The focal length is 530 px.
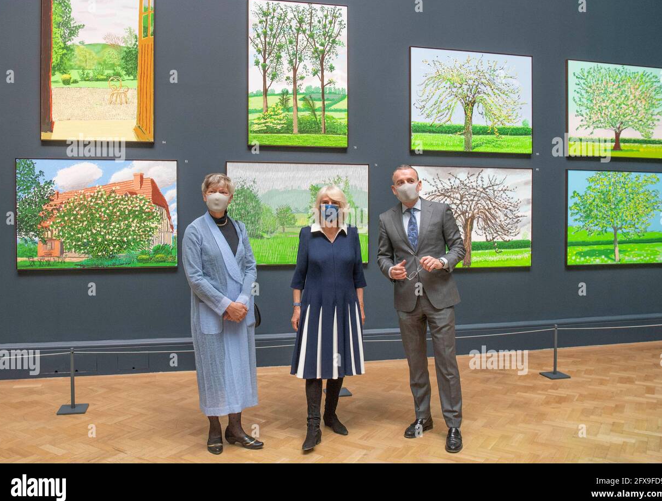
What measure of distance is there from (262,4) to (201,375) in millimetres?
4645

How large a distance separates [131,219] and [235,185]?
1.25 m

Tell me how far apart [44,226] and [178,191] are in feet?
4.94

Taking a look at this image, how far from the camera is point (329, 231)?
3.99 meters

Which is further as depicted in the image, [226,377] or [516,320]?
[516,320]

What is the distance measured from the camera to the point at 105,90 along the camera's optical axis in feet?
19.8

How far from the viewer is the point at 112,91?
6055 millimetres

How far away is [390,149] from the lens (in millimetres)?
6792

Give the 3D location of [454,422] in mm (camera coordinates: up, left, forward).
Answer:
(-1256, -902, 3885)

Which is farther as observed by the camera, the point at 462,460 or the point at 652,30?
the point at 652,30

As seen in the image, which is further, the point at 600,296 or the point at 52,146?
the point at 600,296

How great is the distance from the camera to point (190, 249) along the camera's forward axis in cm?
375

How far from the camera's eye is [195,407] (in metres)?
4.92

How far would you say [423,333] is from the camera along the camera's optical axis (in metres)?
4.16

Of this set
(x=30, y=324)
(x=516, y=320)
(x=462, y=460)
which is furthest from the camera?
(x=516, y=320)

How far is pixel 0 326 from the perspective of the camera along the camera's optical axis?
595cm

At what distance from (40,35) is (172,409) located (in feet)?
14.4

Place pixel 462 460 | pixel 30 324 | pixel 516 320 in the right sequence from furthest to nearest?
1. pixel 516 320
2. pixel 30 324
3. pixel 462 460

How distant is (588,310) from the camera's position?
744 cm

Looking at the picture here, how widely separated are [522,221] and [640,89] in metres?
2.71

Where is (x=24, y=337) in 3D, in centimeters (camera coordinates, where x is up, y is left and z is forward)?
(-97, 343, 599)

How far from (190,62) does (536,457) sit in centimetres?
545

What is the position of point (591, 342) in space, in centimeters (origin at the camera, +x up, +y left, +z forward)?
(-128, -362, 732)
